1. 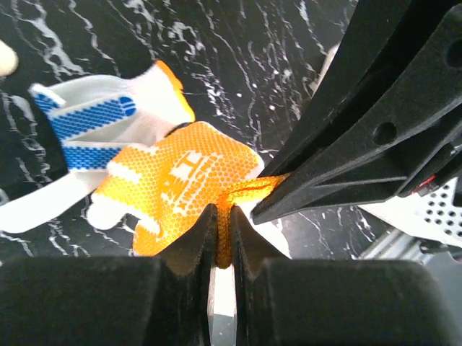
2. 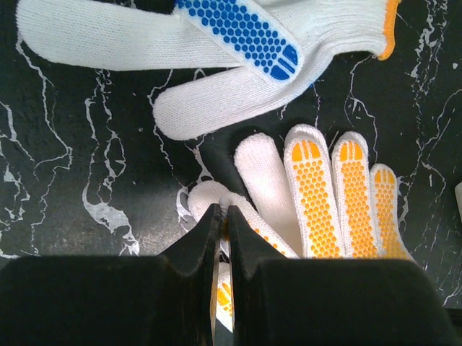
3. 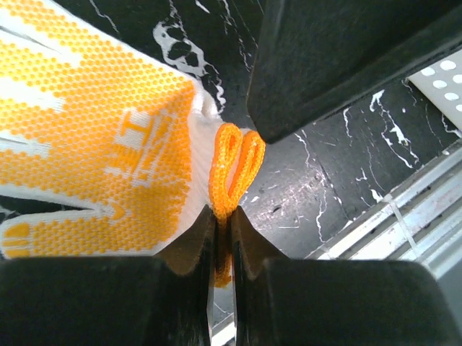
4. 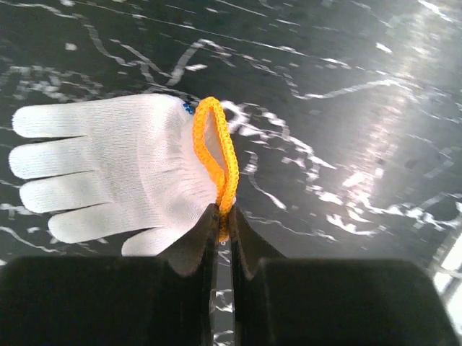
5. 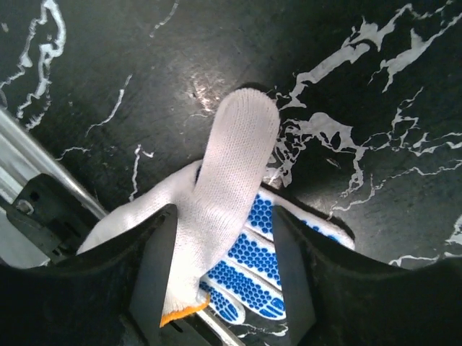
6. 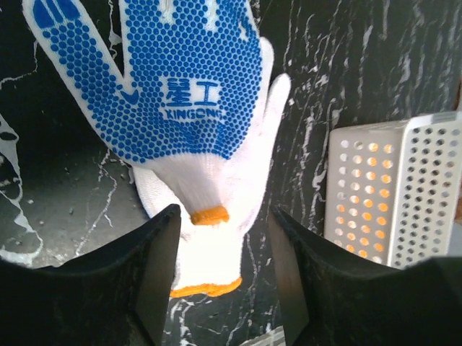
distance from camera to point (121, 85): 6.7 inches
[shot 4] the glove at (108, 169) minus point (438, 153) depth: 1.3 inches
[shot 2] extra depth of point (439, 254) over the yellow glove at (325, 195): 3.0 inches
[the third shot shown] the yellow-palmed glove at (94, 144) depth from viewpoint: 6.8 inches
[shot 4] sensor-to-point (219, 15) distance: 6.8 inches
